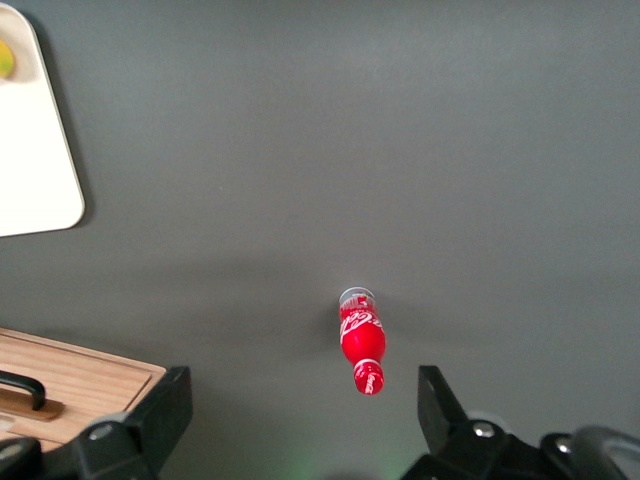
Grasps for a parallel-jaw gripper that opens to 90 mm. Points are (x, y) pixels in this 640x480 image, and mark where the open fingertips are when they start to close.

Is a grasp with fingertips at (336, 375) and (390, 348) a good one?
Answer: Yes

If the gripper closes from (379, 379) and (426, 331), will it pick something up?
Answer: No

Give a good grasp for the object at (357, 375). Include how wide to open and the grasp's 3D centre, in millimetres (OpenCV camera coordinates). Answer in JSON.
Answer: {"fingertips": [[340, 359], [395, 365]], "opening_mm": 56, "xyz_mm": [43, 121, 384]}

